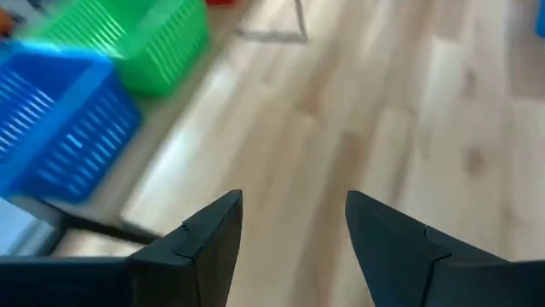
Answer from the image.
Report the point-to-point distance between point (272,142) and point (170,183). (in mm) 156 mm
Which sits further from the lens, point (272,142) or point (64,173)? Point (272,142)
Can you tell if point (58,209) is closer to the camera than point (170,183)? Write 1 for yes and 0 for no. 1
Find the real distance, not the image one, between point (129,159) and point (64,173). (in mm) 48 mm
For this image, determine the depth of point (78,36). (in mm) 298 mm
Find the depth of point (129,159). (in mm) 232 mm
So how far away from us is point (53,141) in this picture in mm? 178 mm
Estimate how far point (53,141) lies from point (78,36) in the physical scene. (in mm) 184 mm
